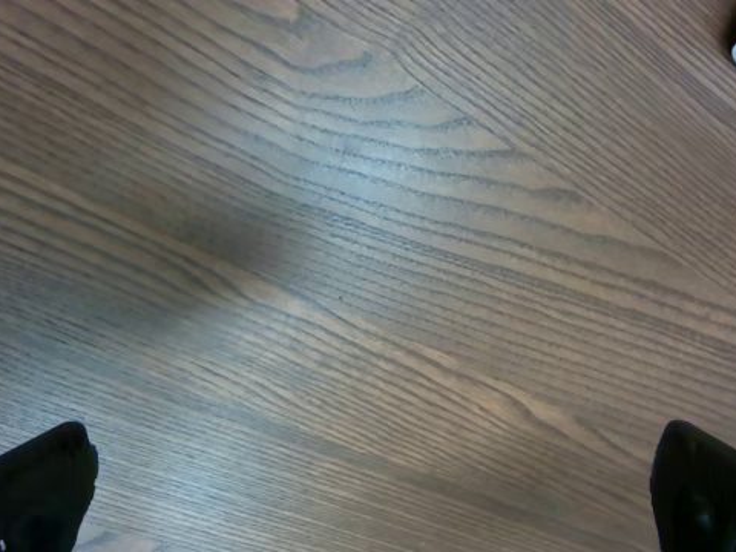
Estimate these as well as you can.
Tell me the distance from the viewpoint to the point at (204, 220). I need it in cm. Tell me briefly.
That's 23.6 cm.
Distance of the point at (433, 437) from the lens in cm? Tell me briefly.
It's 30.7 cm away.
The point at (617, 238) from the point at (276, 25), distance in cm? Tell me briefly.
approx 23.1 cm
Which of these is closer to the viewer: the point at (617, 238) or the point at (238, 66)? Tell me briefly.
Closer: the point at (238, 66)
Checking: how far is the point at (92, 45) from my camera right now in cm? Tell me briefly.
It's roughly 20.5 cm from the lens.
